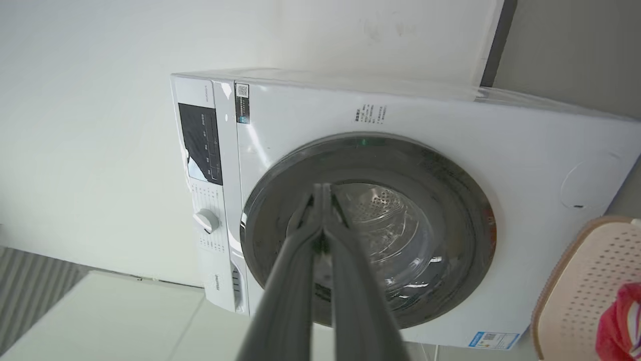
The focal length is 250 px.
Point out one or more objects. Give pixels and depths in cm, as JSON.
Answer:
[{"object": "control panel", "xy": [200, 145], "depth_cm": 47.7}]

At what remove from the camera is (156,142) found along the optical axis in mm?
1124

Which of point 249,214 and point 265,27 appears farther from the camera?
point 265,27

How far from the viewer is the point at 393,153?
1.273 feet

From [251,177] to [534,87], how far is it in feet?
2.685

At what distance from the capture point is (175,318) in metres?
1.357

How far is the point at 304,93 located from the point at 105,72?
1102mm

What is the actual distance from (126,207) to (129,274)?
55.4 cm

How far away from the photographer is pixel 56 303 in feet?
4.848

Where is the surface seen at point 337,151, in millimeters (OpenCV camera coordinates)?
(29, -42, 392)

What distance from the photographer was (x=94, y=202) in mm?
1317

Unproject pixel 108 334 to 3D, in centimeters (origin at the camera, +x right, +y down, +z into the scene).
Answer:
(-110.3, 82.1, 125.3)

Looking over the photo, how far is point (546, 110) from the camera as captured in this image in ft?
1.247

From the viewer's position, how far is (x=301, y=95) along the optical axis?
1.329ft

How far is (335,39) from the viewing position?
89.3 centimetres

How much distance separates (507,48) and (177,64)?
1214mm

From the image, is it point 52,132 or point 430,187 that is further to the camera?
point 52,132

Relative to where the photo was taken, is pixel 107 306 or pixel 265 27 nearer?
pixel 265 27
